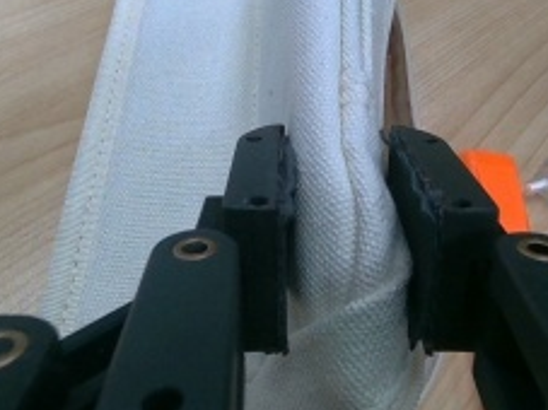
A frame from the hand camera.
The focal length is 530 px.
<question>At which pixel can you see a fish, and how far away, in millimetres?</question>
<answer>This image doesn't seem to have a fish in it.</answer>
